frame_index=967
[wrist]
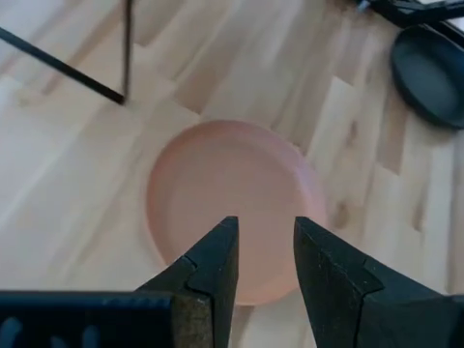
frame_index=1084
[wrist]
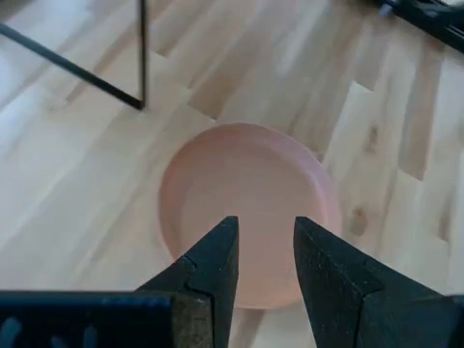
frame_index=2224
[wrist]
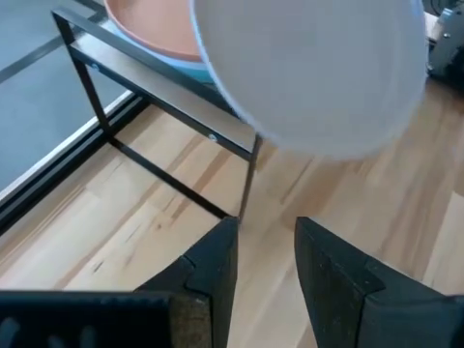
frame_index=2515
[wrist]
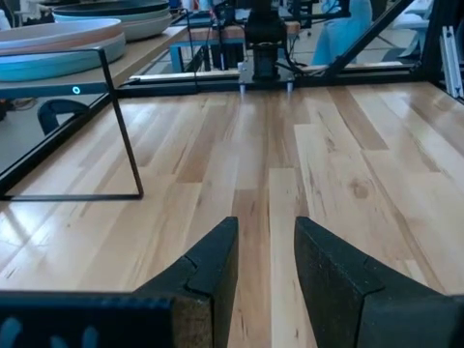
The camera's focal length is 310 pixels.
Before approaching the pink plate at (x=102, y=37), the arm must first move 7.0 inches to the left and 3.4 inches up.
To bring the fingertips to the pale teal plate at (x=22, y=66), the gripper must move 9.4 inches to the left, 2.1 inches up and 9.7 inches forward.
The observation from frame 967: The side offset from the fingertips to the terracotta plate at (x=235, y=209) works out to 0.7 inches to the left.
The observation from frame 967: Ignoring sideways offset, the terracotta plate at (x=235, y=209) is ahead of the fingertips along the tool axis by 7.8 inches.
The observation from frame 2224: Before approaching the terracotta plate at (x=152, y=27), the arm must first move 3.8 inches to the left and 3.5 inches up.
